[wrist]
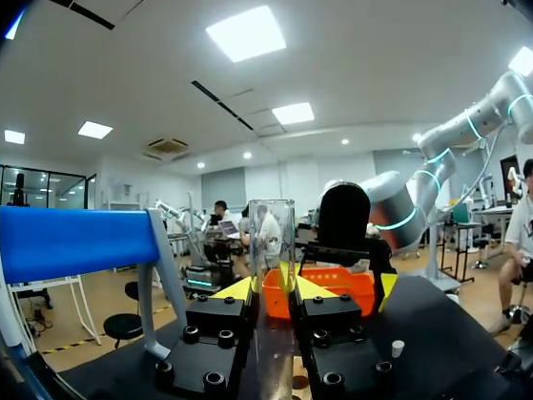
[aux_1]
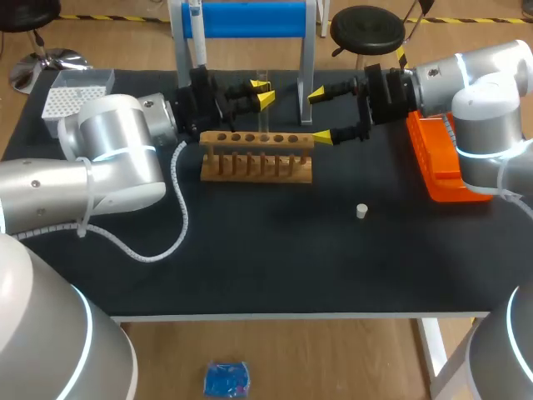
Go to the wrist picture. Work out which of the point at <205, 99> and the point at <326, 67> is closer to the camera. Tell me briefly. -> The point at <326, 67>, by the look of it.
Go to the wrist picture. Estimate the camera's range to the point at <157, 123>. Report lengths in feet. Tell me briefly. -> Depth: 9.4ft.
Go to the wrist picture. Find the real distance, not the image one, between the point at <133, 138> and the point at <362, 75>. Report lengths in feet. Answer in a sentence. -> I get 13.0ft.
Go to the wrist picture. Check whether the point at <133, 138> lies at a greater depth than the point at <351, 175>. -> no
